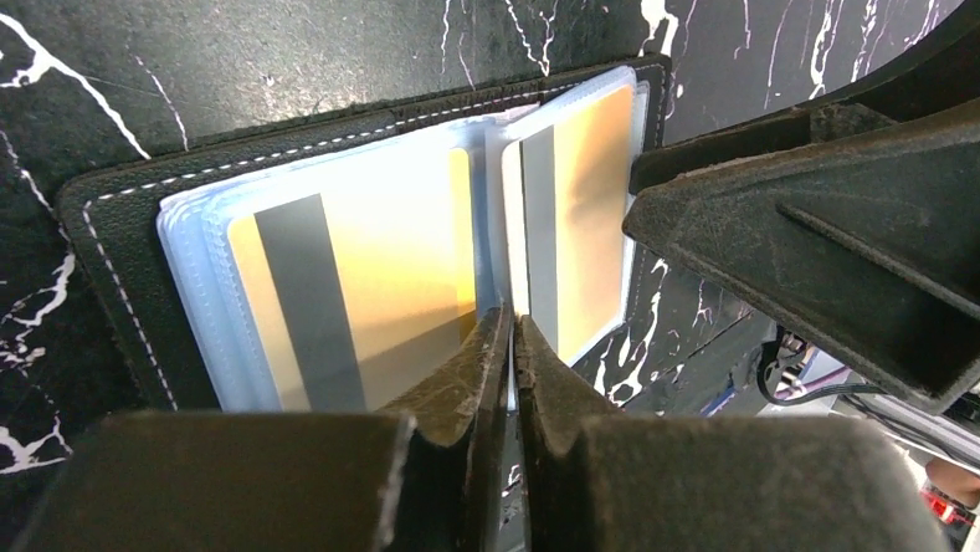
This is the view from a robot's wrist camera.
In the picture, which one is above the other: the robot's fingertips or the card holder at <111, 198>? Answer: the card holder at <111, 198>
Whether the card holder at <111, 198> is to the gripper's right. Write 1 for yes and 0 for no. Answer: 0
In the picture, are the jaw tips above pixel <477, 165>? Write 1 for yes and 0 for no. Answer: 0
